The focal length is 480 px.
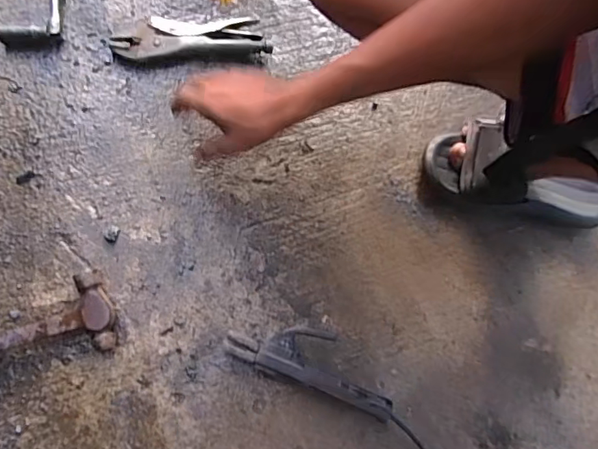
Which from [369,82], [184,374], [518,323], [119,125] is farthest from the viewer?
[518,323]

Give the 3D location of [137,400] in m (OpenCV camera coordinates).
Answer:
(-0.179, 0.196, 0.509)

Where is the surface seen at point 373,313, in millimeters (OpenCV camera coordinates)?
(87, 110, 609)

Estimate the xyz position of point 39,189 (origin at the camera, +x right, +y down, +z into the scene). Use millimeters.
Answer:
(-318, -43, 551)

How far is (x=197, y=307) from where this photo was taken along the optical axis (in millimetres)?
550

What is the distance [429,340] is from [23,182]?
53.7 cm

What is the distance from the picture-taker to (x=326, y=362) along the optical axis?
57.1 cm

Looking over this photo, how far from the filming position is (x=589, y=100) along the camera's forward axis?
0.439 metres

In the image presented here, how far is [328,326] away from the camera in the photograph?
58.5cm

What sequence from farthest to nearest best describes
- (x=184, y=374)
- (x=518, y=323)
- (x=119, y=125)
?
(x=518, y=323) → (x=119, y=125) → (x=184, y=374)

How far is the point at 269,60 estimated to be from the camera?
0.663m

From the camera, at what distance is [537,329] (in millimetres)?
671

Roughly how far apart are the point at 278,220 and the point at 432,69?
26.1 cm

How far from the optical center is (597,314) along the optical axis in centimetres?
70.6

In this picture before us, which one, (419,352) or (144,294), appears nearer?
(144,294)

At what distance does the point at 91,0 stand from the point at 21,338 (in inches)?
17.79

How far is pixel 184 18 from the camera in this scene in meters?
0.649

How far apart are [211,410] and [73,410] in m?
0.154

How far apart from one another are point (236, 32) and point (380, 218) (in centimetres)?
31.2

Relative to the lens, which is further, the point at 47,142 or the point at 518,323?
the point at 518,323

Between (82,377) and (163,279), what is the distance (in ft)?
0.467

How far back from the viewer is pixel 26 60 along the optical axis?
0.590 m

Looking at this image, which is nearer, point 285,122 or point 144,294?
point 285,122
